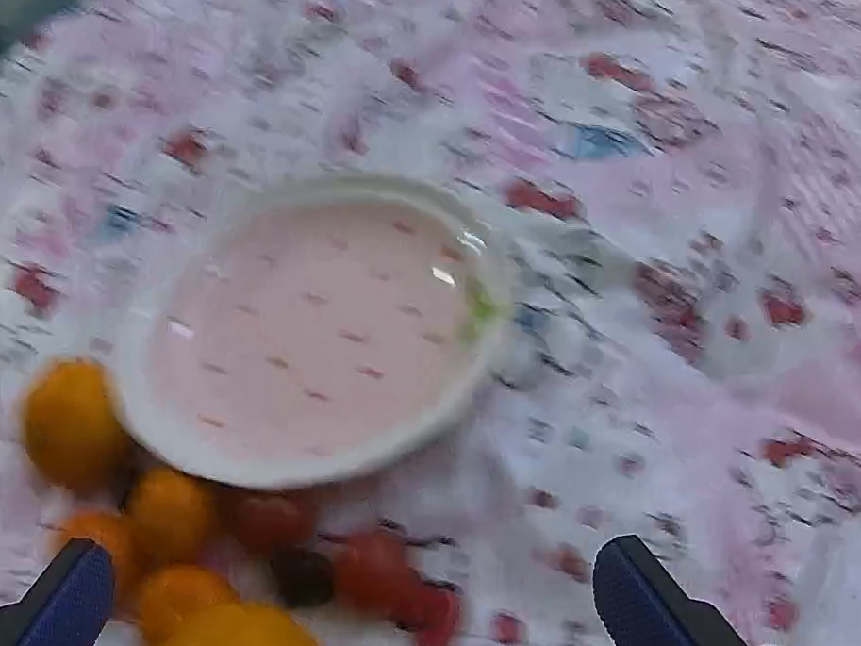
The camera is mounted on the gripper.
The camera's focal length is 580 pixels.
To retreat from the dark red tomato seen at x=271, y=522, should a gripper at the image's centre head right or left in the picture?
Answer:
Right.
Is the dark red tomato seen at x=271, y=522 closer to the image's left edge than to its right edge?
Answer:
Yes.
